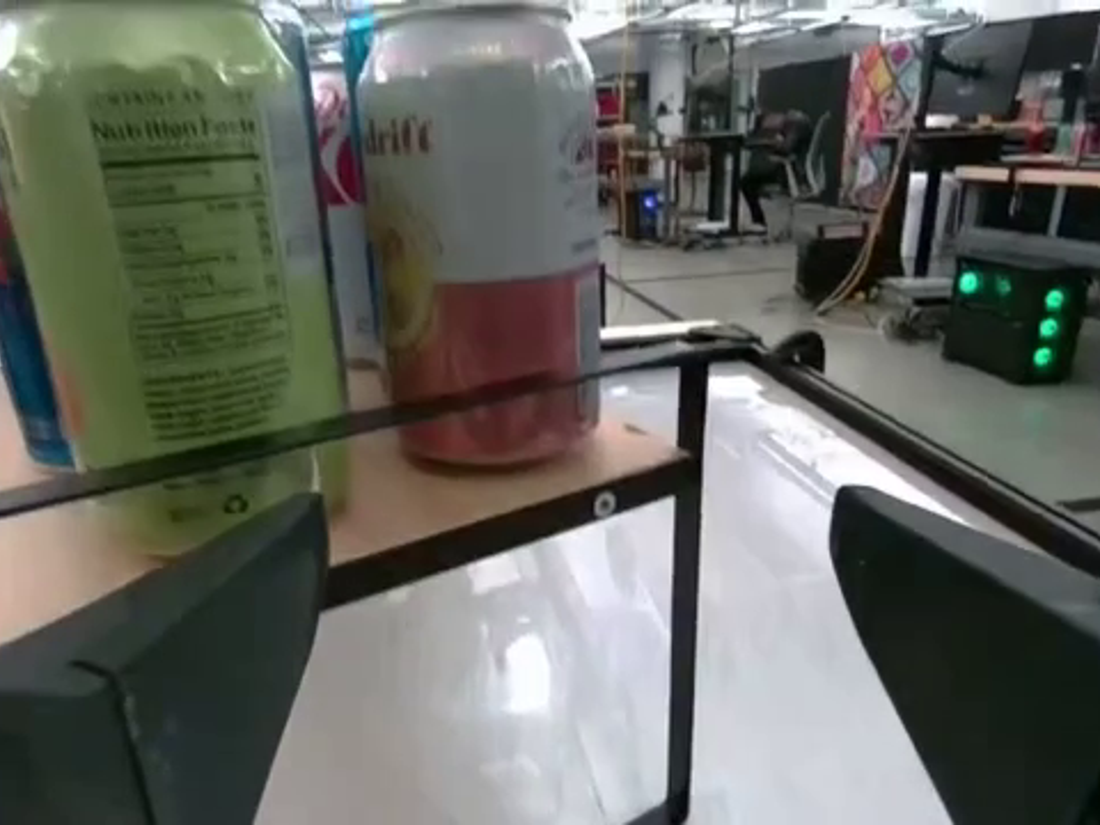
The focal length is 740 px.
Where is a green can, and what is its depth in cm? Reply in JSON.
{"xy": [140, 92], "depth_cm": 13.9}
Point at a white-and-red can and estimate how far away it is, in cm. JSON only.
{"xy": [477, 106], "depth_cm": 17.7}
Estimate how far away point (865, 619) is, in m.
0.099
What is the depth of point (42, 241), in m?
0.152
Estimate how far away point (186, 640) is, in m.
0.066
